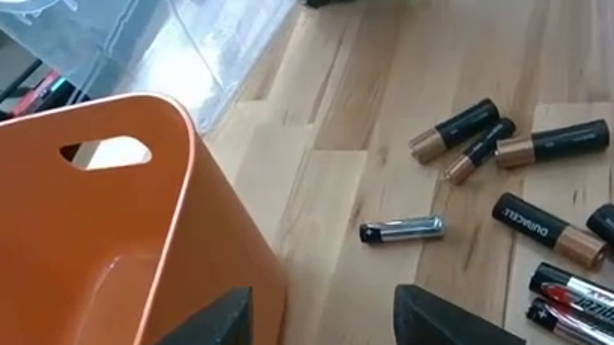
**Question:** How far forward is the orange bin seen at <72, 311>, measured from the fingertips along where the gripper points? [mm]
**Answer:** Moving straight along its axis, the tool tip reaches the level of the orange bin seen at <72, 311> after 192 millimetres.

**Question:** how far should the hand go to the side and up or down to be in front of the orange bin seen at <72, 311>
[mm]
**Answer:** To center the orange bin seen at <72, 311> on the tool axis, the gripper moves 155 millimetres to the left and 112 millimetres down.

